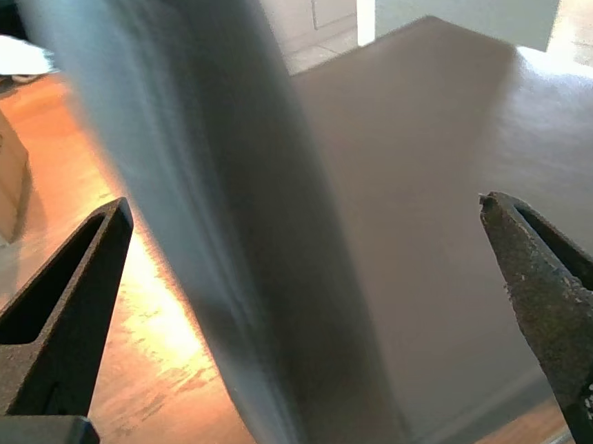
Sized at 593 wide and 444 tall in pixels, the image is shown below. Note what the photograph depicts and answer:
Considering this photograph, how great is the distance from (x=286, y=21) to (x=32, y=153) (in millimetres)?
1113

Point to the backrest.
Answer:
(247, 215)

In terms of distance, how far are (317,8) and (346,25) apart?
0.599ft

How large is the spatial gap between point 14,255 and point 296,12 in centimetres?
140.4

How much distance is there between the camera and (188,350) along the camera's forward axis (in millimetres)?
901

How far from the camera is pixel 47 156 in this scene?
1499 millimetres

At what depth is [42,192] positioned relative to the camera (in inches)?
52.88

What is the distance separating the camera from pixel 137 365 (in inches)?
35.07

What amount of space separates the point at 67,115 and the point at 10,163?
42.9 centimetres

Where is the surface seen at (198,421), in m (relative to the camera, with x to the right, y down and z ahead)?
(-0.175, 0.363, 0.793)

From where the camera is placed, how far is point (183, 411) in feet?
2.66

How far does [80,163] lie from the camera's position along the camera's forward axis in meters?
1.45

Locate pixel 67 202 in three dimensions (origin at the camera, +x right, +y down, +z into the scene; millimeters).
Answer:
(-683, -58, 1299)

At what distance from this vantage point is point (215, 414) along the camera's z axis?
2.617ft

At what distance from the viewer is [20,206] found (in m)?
1.30
